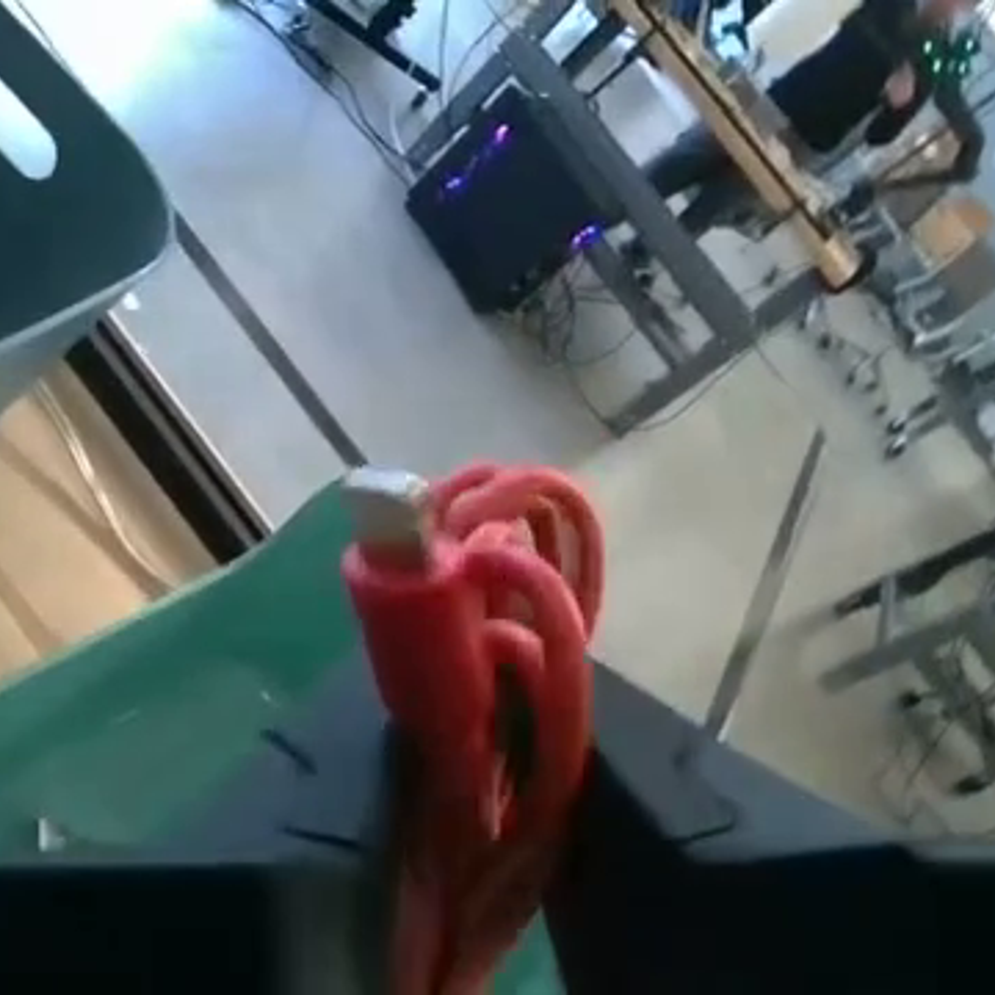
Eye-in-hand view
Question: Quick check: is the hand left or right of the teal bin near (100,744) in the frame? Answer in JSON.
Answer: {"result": "right"}

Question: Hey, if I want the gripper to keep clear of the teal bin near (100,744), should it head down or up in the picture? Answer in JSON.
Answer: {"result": "up"}

